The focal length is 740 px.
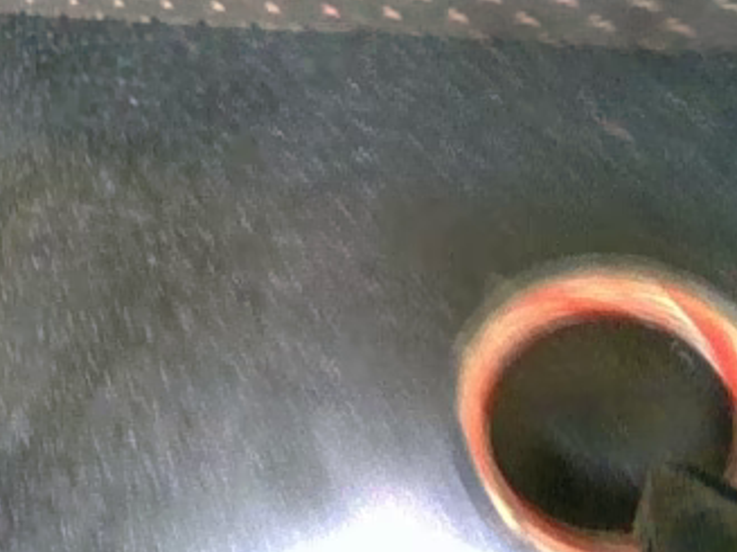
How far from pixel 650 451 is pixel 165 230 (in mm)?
205

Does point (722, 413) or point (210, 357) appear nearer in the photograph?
point (722, 413)

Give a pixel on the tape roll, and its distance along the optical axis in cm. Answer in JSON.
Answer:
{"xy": [620, 422], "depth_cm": 25.1}

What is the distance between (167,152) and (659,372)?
21.6 centimetres

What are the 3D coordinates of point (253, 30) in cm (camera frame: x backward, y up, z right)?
(-32.6, 11.1, -5.2)

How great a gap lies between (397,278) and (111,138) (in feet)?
0.508

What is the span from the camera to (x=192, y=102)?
326 mm

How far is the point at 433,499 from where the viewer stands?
0.857 feet

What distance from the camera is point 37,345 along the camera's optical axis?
0.318 meters

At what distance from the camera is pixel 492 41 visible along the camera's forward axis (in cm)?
29.6

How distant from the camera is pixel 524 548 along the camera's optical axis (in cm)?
25.0

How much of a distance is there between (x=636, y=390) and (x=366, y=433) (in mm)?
93

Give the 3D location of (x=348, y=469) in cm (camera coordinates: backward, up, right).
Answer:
(-27.1, -7.0, -0.8)

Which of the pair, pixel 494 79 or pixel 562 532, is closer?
pixel 562 532

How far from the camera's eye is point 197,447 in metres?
0.288

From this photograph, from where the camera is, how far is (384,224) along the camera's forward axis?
289 millimetres

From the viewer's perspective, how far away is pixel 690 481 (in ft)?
0.308

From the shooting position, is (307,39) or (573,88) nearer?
(573,88)
